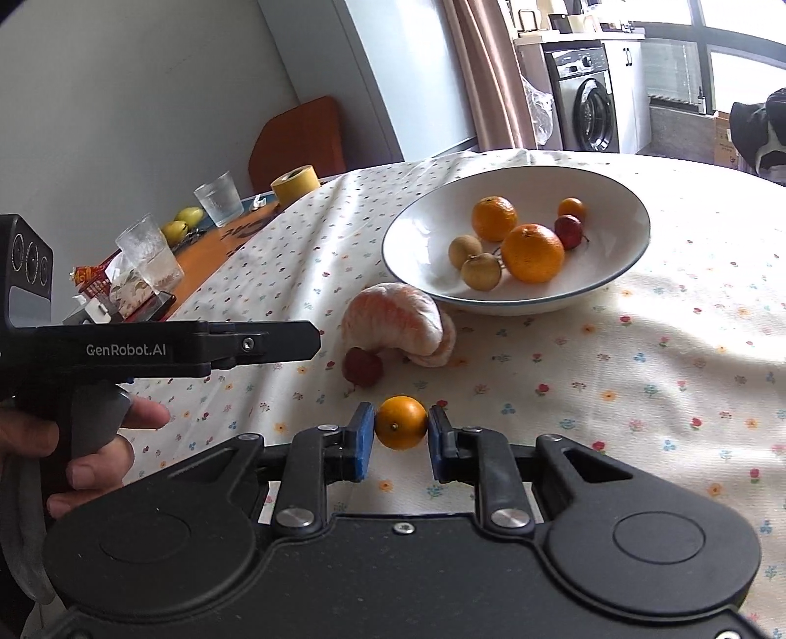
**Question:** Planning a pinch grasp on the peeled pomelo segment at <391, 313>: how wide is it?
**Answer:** 0.039 metres.

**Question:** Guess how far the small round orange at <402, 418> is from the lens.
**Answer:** 0.122 metres.

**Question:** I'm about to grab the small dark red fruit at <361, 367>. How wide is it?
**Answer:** 0.026 metres.

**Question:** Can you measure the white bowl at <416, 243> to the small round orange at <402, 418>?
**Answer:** 0.207 metres.

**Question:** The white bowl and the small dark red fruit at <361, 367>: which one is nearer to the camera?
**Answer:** The small dark red fruit.

